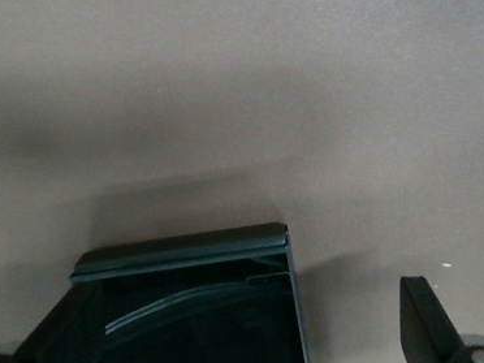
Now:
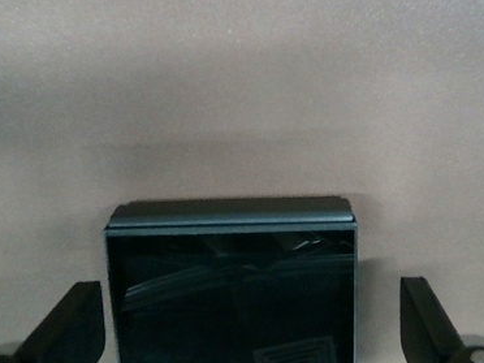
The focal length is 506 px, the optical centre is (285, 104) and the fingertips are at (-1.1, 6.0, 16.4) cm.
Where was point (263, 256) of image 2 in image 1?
[213, 284]
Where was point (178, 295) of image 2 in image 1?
[144, 328]
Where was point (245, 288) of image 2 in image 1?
[201, 314]
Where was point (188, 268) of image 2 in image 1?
[150, 303]
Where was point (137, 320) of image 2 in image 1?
[111, 354]
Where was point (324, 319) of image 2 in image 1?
[273, 334]
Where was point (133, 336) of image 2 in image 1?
out of view
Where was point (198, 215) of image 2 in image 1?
[154, 254]
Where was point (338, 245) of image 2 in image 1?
[275, 266]
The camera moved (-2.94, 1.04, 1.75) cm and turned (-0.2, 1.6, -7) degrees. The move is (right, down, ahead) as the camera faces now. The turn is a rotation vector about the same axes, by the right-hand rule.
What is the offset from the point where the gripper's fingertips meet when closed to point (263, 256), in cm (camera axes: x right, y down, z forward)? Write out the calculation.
Match in image 1: (213, 284)
Lens distortion: small
Without the rotation = (213, 284) rotated by (0.2, -1.6, 7) degrees = (177, 272)
Parallax in x = 177 - 263 = -86 px
Pixels from centre = 177 - 285 = -108 px
Depth = (focal length * move right - pixels from centre * move ahead) / parallax = (506 * (-2.94) - (-108) * 1.75) / (-86) = (-1487.64 - (-189)) / (-86) = -1298.64 / (-86) = 15.1 cm
Right of the camera = (x - centre x) * depth / focal length = (263 - 285) * 15.1 / 506 = -0.7 cm
Down from the camera = (y - centre y) * depth / focal length = (256 - 104) * 15.1 / 506 = 4.5 cm
From the fingertips = (right, down, depth) - fingertips = (-0.7, 4.5, 15.1) - (-1.1, 6.0, 16.4) = (0.4, -1.5, -1.3) cm
Between the fingers? maybe
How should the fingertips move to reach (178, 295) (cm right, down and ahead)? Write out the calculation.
Match in image 1: (144, 328)
Lens distortion: small
Without the rotation = (144, 328) rotated by (0.2, -1.6, 7) degrees = (102, 308)
Parallax in x = 102 - 178 = -76 px
Pixels from centre = 102 - 285 = -183 px
Depth = (focal length * move right - pixels from centre * move ahead) / parallax = (506 * (-2.94) - (-183) * 1.75) / (-76) = (-1487.64 - (-320.25)) / (-76) = -1167.39 / (-76) = 15.4 cm
Right of the camera = (x - centre x) * depth / focal length = (178 - 285) * 15.4 / 506 = -3.3 cm
Down from the camera = (y - centre y) * depth / focal length = (295 - 104) * 15.4 / 506 = 5.8 cm
From the fingertips = (right, down, depth) - fingertips = (-3.3, 5.8, 15.4) - (-1.1, 6.0, 16.4) = (-2.2, -0.2, -1.0) cm
Between the fingers? maybe
